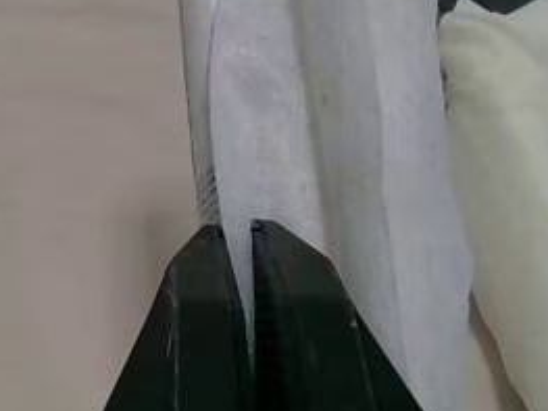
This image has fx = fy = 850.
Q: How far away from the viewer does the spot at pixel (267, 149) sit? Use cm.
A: Roughly 11.9 centimeters
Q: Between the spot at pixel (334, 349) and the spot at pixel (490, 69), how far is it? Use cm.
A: Roughly 32.0 centimeters
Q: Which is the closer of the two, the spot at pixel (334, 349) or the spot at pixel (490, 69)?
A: The spot at pixel (334, 349)
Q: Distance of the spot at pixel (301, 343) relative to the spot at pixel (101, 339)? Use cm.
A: Roughly 30.1 centimeters
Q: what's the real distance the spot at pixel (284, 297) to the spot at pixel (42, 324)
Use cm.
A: Roughly 30.5 centimeters
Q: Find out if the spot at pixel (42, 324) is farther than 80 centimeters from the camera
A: No
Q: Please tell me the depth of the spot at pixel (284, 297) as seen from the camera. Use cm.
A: Roughly 8.8 centimeters
